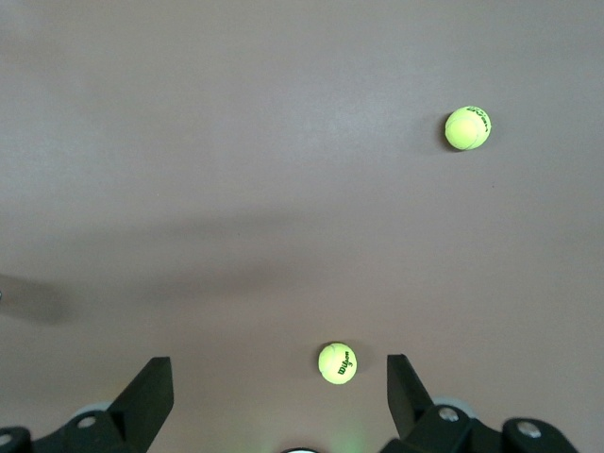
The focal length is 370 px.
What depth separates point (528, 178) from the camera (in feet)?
2.040

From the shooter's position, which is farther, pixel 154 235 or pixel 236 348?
pixel 236 348

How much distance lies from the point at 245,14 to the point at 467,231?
1.690 ft

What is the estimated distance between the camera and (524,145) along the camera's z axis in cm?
61.1

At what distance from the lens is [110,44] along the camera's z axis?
22.69 inches

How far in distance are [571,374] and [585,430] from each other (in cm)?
13.1

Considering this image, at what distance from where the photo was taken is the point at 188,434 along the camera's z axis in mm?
717

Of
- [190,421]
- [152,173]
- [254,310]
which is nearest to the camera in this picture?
[152,173]

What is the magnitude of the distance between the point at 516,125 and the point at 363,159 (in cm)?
26.1

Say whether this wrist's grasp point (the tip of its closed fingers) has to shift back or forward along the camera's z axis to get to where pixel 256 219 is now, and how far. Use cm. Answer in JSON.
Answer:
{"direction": "forward", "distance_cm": 47.0}

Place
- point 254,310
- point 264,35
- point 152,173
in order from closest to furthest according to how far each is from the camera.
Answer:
point 264,35
point 152,173
point 254,310

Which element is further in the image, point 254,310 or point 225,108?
point 254,310

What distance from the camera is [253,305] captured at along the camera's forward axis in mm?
664

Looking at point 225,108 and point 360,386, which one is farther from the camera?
point 360,386

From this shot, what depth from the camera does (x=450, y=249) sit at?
0.646 m

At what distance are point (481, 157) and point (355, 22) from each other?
0.303 m

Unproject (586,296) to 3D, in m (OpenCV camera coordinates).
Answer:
(0.519, 0.127, 0.665)

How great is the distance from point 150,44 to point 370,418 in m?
0.777

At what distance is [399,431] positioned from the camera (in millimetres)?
140

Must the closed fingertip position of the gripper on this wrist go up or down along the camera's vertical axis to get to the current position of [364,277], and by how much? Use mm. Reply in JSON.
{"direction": "down", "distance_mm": 30}

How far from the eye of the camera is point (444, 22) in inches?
22.55

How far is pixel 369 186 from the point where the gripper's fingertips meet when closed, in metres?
0.493

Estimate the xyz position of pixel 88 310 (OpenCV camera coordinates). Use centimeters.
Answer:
(-39.6, 15.2, 66.4)

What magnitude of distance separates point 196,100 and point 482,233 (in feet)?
1.767

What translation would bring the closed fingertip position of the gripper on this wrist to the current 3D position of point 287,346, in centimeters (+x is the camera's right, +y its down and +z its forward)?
(-2.1, 16.2, 51.7)

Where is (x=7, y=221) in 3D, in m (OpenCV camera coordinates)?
(-0.517, -0.012, 0.629)

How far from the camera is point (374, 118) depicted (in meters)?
0.601
